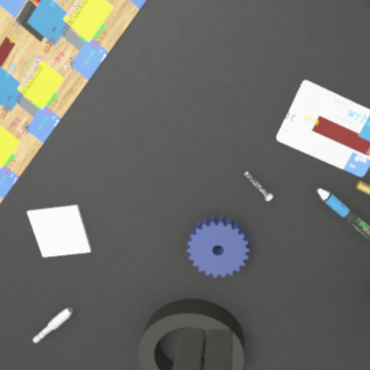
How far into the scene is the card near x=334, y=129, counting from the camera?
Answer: around 30.3 centimetres
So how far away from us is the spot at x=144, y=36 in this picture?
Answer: around 30.8 centimetres
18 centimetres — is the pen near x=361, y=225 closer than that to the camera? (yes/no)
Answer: no
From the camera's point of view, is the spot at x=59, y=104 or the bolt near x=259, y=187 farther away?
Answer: the spot at x=59, y=104
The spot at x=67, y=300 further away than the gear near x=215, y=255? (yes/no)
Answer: yes
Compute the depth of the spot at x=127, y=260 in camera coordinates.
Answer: around 37.6 centimetres
